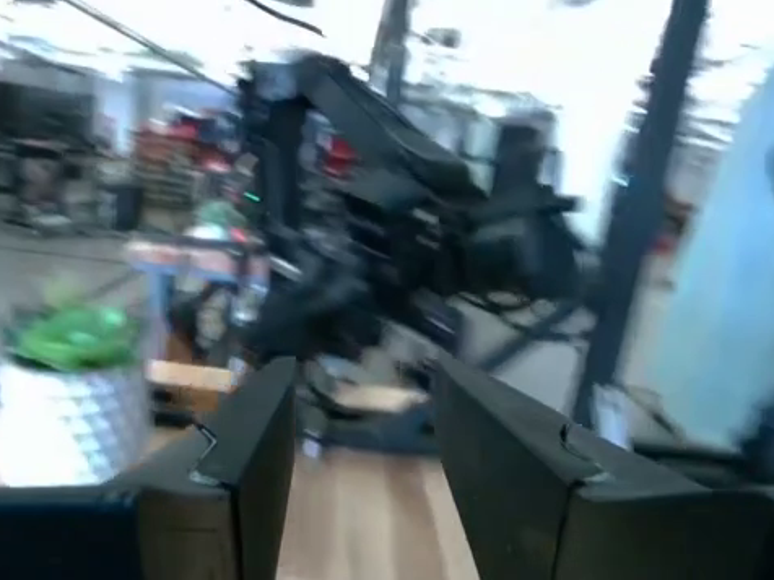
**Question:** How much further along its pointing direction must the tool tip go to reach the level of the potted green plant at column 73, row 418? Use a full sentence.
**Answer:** The approach-axis offset between the TCP and the potted green plant at column 73, row 418 is 29.0 cm.

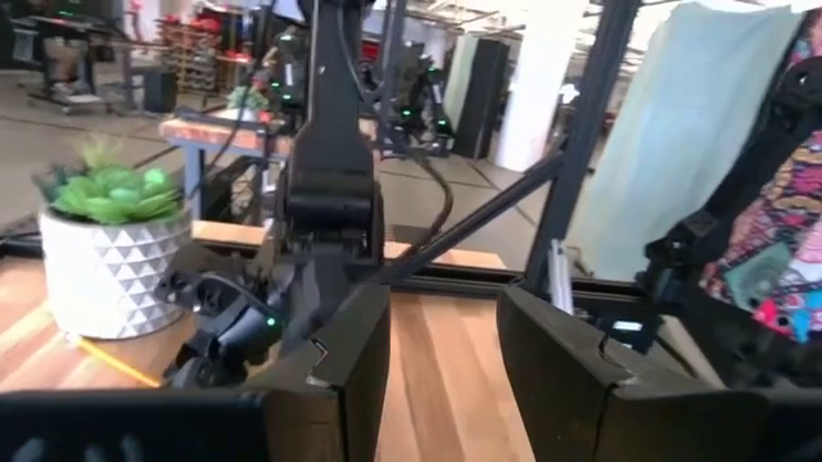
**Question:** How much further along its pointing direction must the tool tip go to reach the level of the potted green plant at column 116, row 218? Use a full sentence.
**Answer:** The approach-axis offset between the TCP and the potted green plant at column 116, row 218 is 26.7 cm.

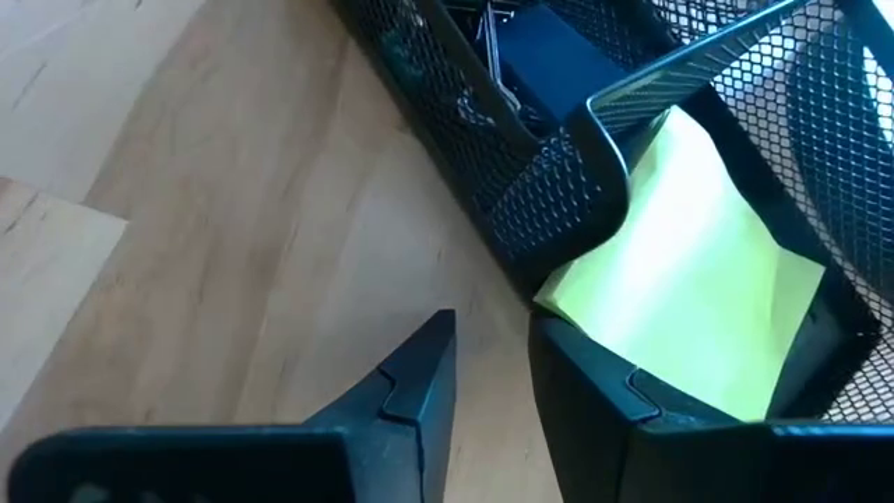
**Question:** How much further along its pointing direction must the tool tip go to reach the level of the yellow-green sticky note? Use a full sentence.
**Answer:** The approach-axis offset between the TCP and the yellow-green sticky note is 1.5 cm.

